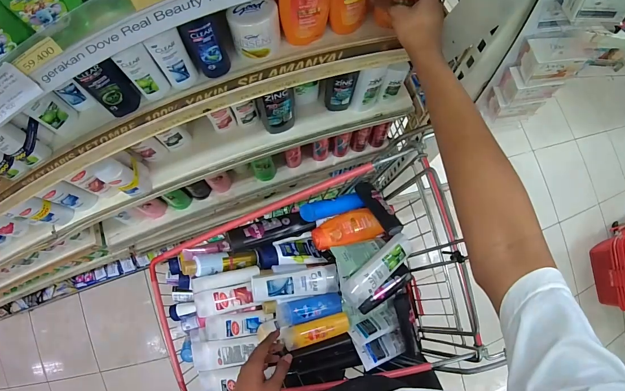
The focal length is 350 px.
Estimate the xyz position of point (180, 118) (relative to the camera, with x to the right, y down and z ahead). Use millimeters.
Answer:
(-195, -120, 485)

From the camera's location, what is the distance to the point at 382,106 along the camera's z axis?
0.745m

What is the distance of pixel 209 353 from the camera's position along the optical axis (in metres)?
0.575

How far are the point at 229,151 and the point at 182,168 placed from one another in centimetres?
11.7

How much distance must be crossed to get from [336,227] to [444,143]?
38.2cm

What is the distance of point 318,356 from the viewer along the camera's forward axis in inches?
24.55

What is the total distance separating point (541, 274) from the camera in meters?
0.225

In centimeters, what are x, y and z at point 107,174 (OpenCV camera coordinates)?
(-38.1, -5.1, 56.7)

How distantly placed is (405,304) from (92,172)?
0.665 m

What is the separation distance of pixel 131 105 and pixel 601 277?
2.316 m

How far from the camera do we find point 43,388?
4.300ft

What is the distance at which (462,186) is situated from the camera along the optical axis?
0.325m

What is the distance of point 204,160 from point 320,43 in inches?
15.30

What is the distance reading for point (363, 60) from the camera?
502mm

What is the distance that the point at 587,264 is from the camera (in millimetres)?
1504

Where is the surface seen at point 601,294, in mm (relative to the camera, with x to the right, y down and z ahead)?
(1710, 504, 1439)

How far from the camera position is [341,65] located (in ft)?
1.627
